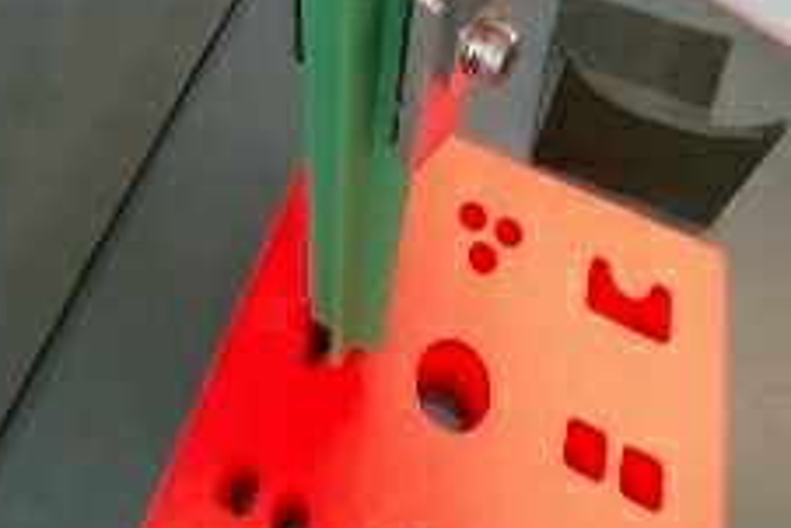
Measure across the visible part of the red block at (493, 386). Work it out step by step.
Actual span ≈ 24.8 cm
Edge pixels: (208, 386), (722, 386)
Apparent span = 722 - 208 = 514 px
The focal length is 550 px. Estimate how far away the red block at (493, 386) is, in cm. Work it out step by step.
Distance = focal length · actual span / apparent span = 550 · 24.8 / 514 = 26.5 cm
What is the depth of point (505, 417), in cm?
25.5
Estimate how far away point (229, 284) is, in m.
0.339
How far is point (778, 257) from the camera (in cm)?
35.0
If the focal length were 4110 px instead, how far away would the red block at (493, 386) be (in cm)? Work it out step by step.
Distance = focal length · actual span / apparent span = 4110 · 24.8 / 514 = 198.3 cm
